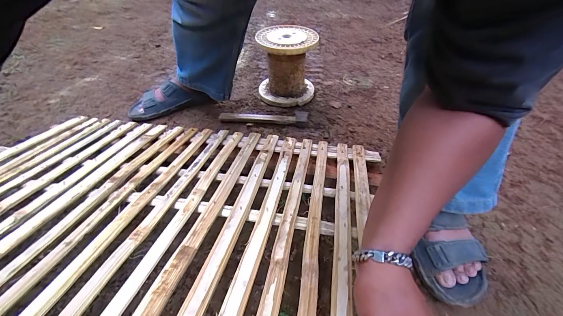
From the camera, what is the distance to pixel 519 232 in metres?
0.56

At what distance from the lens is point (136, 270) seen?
368 millimetres

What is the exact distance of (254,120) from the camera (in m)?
0.86

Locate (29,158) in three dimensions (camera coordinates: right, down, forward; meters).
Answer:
(-0.568, 0.000, 0.619)

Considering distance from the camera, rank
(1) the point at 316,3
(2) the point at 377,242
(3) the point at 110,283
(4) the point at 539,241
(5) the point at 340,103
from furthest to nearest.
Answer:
1. (1) the point at 316,3
2. (5) the point at 340,103
3. (4) the point at 539,241
4. (3) the point at 110,283
5. (2) the point at 377,242

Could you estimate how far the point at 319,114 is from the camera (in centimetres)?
89.0

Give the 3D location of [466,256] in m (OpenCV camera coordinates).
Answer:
(0.322, 0.172, 0.478)

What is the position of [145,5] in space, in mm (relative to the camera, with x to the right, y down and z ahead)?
(-825, -923, 1662)

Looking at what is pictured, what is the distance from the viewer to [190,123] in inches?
34.23

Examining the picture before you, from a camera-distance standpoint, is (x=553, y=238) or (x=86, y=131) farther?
(x=86, y=131)

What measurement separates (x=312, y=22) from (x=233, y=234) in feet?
4.97

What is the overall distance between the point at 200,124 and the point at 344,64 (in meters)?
0.67

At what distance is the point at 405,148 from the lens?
1.062 feet

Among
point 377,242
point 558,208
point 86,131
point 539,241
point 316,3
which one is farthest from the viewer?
point 316,3

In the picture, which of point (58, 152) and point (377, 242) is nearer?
point (377, 242)

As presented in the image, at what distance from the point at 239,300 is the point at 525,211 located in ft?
2.13

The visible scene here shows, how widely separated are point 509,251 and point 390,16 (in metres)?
1.60

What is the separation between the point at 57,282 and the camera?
353 millimetres

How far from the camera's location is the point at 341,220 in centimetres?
44.8

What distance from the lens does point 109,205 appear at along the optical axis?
1.563ft

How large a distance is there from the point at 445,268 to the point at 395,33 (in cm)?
139.9

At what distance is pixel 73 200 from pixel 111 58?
100.2cm

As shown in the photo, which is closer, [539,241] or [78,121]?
[539,241]
